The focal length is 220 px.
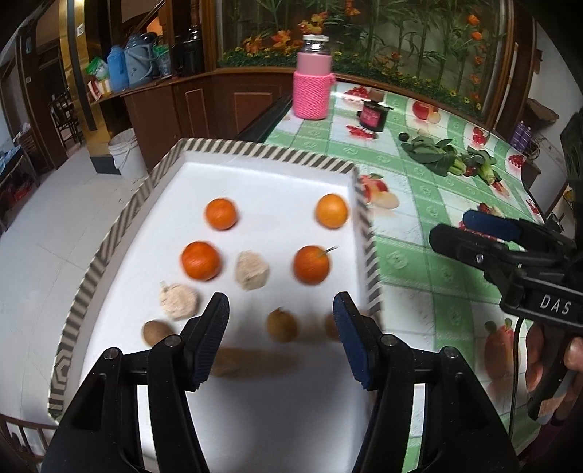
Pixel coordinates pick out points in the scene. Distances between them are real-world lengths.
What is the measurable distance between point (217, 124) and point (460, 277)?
1.49 m

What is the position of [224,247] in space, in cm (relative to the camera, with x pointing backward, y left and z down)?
(-19.9, 5.1, 0.8)

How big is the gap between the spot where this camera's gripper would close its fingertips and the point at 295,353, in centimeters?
5.2

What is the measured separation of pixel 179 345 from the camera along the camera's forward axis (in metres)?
0.07

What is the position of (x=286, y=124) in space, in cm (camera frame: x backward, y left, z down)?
(-39.4, -1.2, -22.0)

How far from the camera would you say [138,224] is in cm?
19.3

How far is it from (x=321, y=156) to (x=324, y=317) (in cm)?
17.9

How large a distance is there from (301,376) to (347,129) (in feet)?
1.40

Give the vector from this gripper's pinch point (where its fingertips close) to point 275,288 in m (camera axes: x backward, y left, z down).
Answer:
(-0.048, 0.004, 0.006)

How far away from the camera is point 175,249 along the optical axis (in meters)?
0.19

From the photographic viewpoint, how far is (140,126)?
115.2cm

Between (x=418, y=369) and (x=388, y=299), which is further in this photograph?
(x=388, y=299)

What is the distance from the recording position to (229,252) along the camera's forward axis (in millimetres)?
196

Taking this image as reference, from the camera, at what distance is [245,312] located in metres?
0.16

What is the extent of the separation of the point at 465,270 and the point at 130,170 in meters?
1.95

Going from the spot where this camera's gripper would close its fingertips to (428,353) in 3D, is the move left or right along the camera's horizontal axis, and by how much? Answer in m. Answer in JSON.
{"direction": "right", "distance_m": 0.058}

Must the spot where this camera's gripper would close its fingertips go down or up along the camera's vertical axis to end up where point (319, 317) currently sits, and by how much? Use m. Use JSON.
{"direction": "down", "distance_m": 0.027}

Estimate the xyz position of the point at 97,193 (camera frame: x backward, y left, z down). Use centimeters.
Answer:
(-141.4, 156.2, -38.4)

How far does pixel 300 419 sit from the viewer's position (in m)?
0.12

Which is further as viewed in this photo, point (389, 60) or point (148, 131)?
point (148, 131)

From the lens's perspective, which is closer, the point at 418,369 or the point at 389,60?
the point at 418,369

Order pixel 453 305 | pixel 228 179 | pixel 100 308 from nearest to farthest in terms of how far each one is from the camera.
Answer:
pixel 100 308
pixel 453 305
pixel 228 179

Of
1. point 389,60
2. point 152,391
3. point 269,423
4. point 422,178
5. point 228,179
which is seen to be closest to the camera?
point 152,391

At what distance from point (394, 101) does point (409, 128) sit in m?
0.09

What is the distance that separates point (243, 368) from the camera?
0.450ft

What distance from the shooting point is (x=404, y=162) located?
333 millimetres

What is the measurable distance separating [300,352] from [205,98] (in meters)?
1.43
